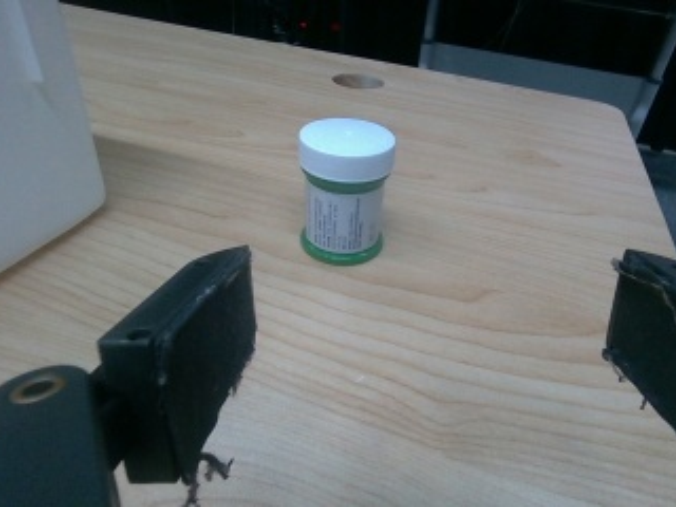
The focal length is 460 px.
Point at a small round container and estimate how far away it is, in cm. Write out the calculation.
Pixel: (347, 146)
Edges: (346, 119), (346, 265)
Apparent span = 265 - 119 = 146 px
True span: about 6.4 cm
Depth = focal length * true span / apparent span = 460 * 6.4 / 146 = 20.2 cm
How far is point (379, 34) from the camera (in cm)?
126.7
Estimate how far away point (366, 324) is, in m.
0.180
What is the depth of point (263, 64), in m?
0.455
